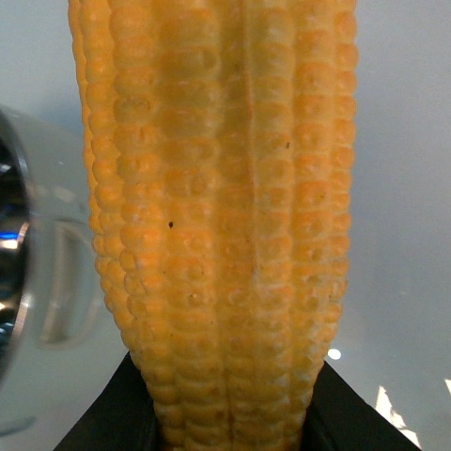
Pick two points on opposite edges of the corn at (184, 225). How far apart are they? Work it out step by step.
Actual span ≈ 4.7 cm
Edge pixels: (90, 225), (349, 225)
Span in the image = 349 − 90 = 259 px
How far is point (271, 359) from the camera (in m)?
0.062
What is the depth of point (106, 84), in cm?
6.2
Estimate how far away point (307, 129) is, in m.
0.060
